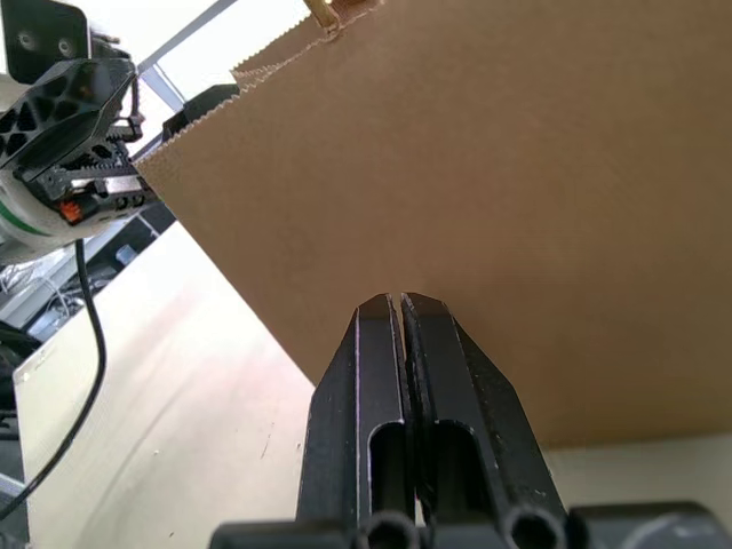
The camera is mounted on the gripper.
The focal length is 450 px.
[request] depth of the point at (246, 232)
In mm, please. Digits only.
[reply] 110
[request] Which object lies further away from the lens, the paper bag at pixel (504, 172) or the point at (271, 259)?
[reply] point at (271, 259)
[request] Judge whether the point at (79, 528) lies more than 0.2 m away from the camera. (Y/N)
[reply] Y.
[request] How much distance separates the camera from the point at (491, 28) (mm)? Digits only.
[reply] 72
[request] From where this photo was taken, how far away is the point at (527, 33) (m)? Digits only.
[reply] 0.072
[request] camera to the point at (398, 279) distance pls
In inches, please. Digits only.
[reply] 3.9
